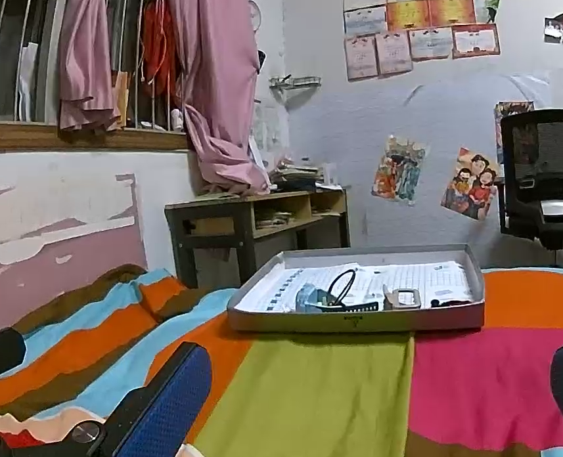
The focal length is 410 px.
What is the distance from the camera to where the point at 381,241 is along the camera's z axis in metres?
2.413

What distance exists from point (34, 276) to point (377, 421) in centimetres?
105.8

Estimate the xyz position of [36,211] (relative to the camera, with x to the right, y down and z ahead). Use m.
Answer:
(-0.748, -0.051, 1.053)

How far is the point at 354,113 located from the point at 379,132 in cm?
20.0

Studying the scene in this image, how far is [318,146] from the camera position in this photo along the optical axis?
2.528 m

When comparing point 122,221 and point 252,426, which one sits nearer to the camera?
point 252,426

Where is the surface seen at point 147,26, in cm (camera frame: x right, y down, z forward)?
(-61.5, -83.9, 151.1)

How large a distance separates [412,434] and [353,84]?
7.643 ft

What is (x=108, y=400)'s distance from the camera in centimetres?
52.8

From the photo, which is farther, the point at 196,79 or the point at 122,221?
the point at 196,79

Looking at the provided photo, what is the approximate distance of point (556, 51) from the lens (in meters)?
1.773

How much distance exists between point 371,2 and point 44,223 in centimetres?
223.6

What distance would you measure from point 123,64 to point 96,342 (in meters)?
1.065

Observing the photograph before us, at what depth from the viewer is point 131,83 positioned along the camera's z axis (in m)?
1.465

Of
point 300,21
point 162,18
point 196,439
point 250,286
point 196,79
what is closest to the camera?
point 196,439

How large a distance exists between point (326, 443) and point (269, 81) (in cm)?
231.8

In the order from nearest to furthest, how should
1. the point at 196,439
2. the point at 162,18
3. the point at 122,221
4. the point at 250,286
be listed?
1. the point at 196,439
2. the point at 250,286
3. the point at 122,221
4. the point at 162,18

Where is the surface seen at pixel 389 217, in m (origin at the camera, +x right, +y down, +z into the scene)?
(0.646, -0.066, 2.373)

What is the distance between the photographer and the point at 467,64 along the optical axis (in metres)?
2.040

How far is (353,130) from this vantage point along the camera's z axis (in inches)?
95.02

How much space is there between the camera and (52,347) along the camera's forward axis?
838mm

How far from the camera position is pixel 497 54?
76.60 inches

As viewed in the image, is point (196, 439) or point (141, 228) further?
point (141, 228)
